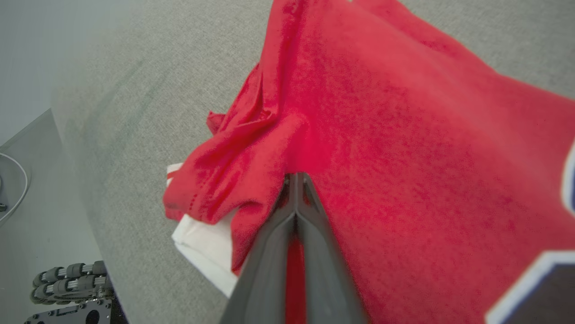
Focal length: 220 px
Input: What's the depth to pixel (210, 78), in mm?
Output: 178
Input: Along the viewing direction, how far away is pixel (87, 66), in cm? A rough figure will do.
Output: 24
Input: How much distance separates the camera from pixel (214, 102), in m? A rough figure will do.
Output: 0.16
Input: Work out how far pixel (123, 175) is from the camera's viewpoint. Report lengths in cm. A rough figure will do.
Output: 16
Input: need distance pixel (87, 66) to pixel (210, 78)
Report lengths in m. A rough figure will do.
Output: 0.18
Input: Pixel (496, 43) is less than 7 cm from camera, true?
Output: No.
